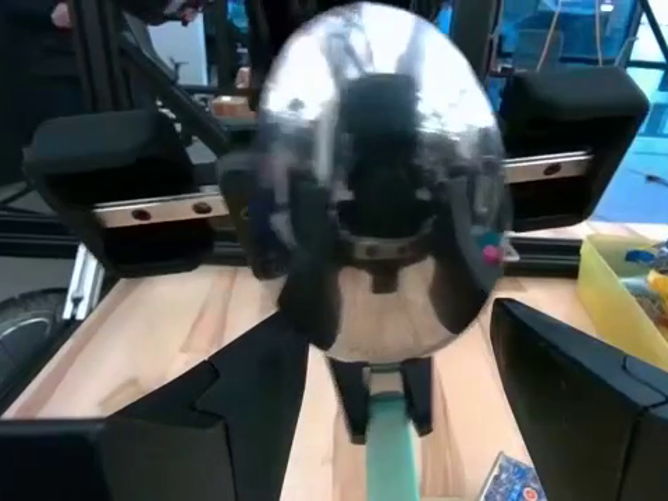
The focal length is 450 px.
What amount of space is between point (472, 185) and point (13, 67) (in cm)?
341.5

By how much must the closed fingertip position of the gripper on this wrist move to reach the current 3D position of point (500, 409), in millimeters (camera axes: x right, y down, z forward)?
(112, 107, 238)

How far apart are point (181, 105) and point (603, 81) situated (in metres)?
0.415

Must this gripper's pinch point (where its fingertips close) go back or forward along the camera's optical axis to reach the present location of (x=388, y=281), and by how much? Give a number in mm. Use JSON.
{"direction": "back", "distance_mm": 36}

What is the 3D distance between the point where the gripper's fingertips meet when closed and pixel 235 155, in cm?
6.8

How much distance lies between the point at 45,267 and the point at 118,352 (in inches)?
8.35

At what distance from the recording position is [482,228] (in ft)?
0.229

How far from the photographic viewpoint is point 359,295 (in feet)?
0.242

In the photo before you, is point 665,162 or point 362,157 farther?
point 665,162

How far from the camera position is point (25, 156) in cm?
12.9

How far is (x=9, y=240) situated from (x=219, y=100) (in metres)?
1.084

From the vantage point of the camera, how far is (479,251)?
0.071 meters

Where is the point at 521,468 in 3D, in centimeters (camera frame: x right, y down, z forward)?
(10.6, 12.4, 24.9)

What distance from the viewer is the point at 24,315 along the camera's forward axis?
3.120 feet

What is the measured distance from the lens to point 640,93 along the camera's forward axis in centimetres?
12.8

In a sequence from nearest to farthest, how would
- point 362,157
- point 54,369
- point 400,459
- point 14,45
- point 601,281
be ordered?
point 362,157
point 400,459
point 54,369
point 601,281
point 14,45

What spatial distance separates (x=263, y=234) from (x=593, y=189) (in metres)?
0.135

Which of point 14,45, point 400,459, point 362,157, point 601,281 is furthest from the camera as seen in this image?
point 14,45

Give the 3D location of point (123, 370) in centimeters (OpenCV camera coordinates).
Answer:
(-16.9, 9.7, 37.6)

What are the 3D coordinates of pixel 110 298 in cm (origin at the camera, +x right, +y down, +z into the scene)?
(-22.2, 4.8, 46.7)

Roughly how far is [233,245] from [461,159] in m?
0.491

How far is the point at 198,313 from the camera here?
448mm

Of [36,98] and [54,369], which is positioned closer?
[54,369]

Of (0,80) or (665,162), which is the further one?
(665,162)

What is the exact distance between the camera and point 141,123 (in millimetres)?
135

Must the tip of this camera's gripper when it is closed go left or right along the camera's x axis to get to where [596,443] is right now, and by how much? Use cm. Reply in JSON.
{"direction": "right", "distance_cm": 2.1}

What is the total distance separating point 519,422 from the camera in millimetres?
90
